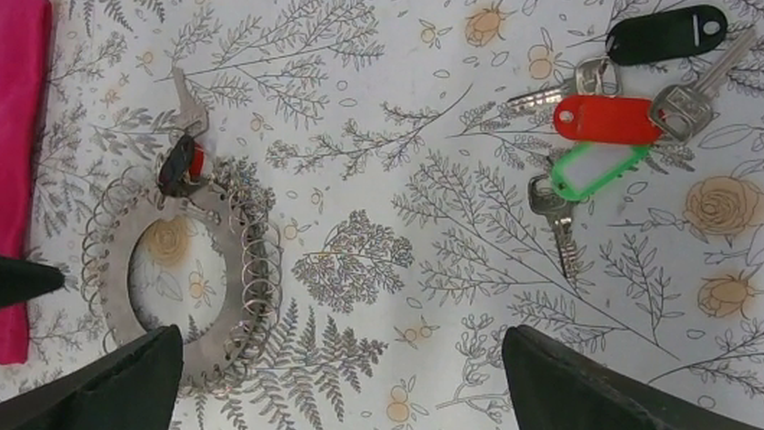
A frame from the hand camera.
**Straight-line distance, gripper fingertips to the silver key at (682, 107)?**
8.0 in

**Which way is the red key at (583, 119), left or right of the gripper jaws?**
right

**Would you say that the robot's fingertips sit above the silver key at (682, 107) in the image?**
no

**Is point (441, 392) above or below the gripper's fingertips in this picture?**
below

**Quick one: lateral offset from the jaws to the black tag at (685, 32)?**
6.0 in to the right

